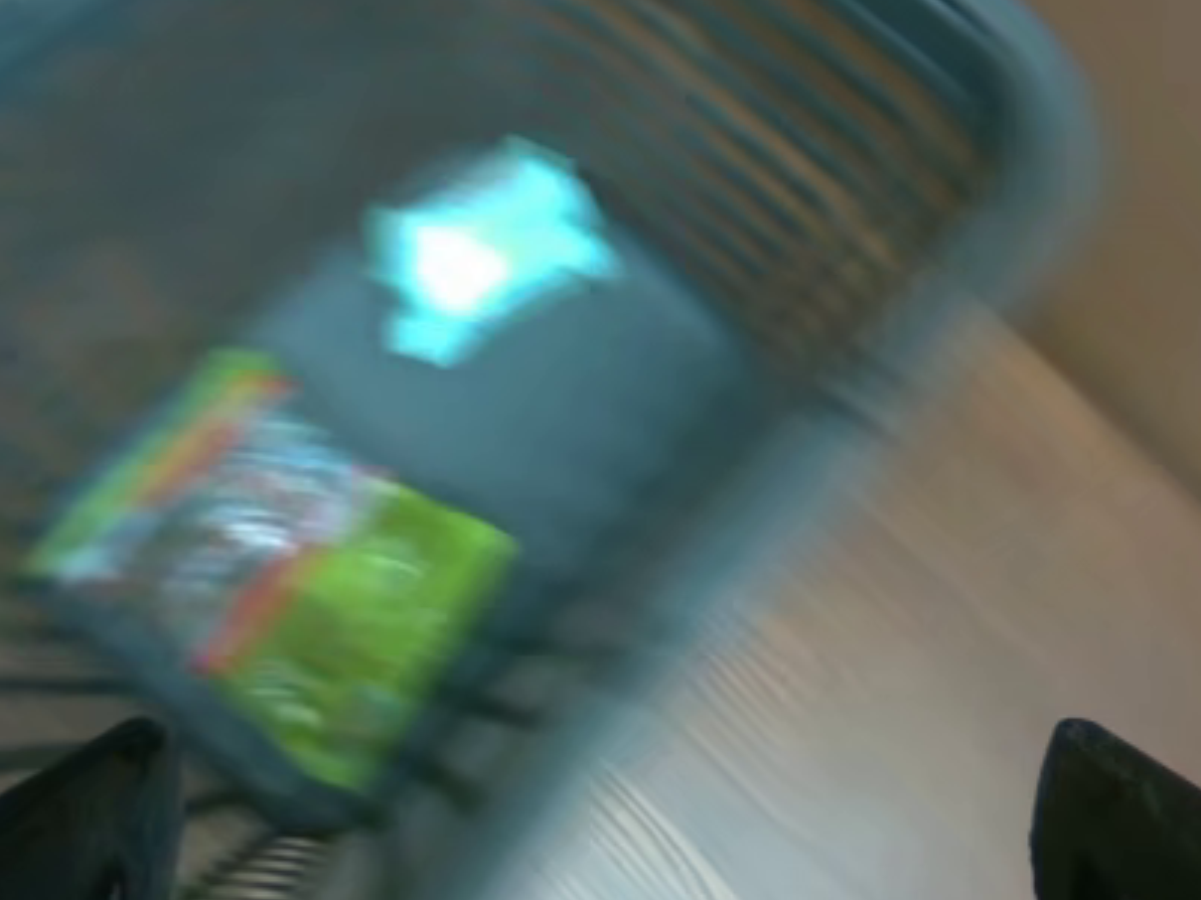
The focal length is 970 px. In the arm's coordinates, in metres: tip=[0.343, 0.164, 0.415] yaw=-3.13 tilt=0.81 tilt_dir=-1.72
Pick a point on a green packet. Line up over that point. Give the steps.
Green packet: pixel (329, 680)
Spot straight below the gripper: (456, 773)
Offset right in the image ≈ -0.063 m
Offset up in the image ≈ 0.041 m
Image right, in the arm's axes = (cos(yaw), sin(yaw)) = (cos(-3.13), sin(-3.13)) = (-1.000, -0.012)
Image up, in the arm's axes = (-sin(yaw), cos(yaw)) = (0.012, -1.000)
Move = offset right · image right + offset up · image up = -0.063 · (-1.000, -0.012) + 0.041 · (0.012, -1.000) = (0.063, -0.040) m
New position = tip + move = (0.343, 0.164) + (0.063, -0.040) = (0.406, 0.124) m
Length of the move = √(0.063² + (-0.040)²) = 0.075 m
Lined up before the move (within 0.02 m)? 0.075 ≥ 0.02, so no
